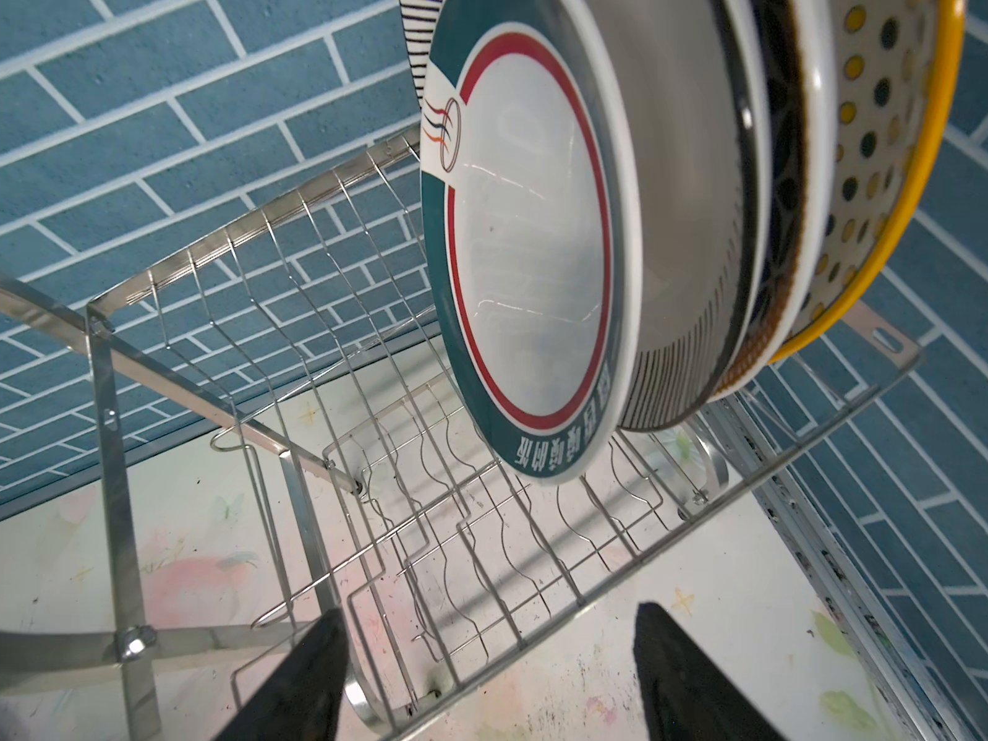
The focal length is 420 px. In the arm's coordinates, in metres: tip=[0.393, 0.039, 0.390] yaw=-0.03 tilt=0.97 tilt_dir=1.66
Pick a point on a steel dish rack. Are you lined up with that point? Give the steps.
Steel dish rack: pixel (395, 565)
Spot straight below the gripper: (544, 627)
Error right in the picture ≈ -0.165 m
Error up in the picture ≈ 0.055 m
Picture right, in the arm's axes = (cos(yaw), sin(yaw)) = (cos(-0.03), sin(-0.03)) = (1.000, -0.030)
Picture up, in the arm's axes = (-sin(yaw), cos(yaw)) = (0.030, 1.000)
Move = error right × picture right + error up × picture up = -0.165 × (1.000, -0.030) + 0.055 × (0.030, 1.000) = (-0.163, 0.060) m
Target = tip + move = (0.393, 0.039) + (-0.163, 0.060) = (0.230, 0.099) m
Length of the move = √((-0.163)² + 0.060²) = 0.174 m
Lined up (within 0.02 m)? 0.174 ≥ 0.02, so no
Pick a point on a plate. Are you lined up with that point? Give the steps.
Plate: pixel (498, 256)
Spot straight below the gripper: (544, 627)
Error right in the picture ≈ -0.002 m
Error up in the picture ≈ 0.150 m
Picture right, in the arm's axes = (cos(yaw), sin(yaw)) = (cos(-0.03), sin(-0.03)) = (1.000, -0.030)
Picture up, in the arm's axes = (-sin(yaw), cos(yaw)) = (0.030, 1.000)
Move = error right × picture right + error up × picture up = -0.002 × (1.000, -0.030) + 0.150 × (0.030, 1.000) = (0.002, 0.150) m
Target = tip + move = (0.393, 0.039) + (0.002, 0.150) = (0.395, 0.189) m
Length of the move = √(0.002² + 0.150²) = 0.150 m
Lined up (within 0.02 m)? 0.150 ≥ 0.02, so no
